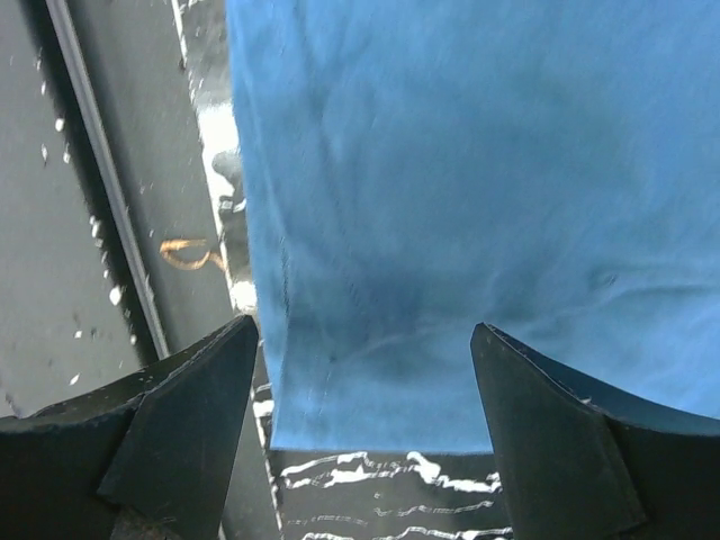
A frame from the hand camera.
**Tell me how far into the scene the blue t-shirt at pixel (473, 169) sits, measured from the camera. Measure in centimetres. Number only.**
14.4

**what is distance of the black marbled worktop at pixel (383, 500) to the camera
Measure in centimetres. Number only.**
22.5

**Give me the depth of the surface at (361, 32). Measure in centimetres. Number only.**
12.9

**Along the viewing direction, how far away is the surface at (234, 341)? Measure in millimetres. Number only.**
127

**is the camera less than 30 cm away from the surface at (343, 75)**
Yep

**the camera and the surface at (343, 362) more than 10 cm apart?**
Yep

